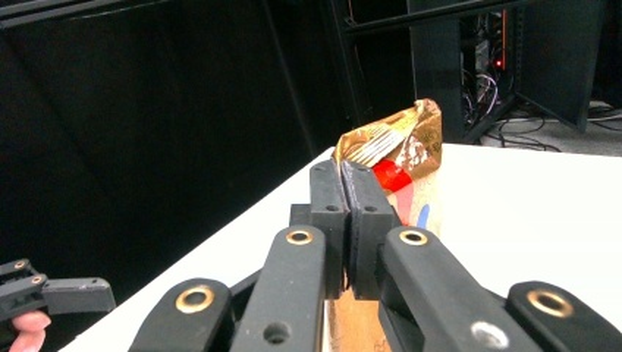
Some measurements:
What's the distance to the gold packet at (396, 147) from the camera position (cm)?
14.4 centimetres
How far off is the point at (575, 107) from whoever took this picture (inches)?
51.2 inches
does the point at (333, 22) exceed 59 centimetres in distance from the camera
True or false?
true
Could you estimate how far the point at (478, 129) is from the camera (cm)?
155.2 centimetres
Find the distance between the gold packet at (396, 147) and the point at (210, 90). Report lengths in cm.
102.7 centimetres
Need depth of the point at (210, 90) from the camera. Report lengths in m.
1.062 metres
